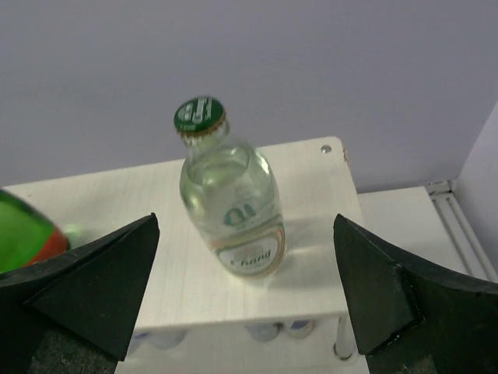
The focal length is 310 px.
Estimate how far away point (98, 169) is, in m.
0.631
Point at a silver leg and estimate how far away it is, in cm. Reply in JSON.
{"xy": [345, 346], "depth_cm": 40.6}
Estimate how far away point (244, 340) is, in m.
0.505
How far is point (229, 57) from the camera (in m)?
0.453
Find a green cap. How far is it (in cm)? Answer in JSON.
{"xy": [199, 116], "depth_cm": 15.6}
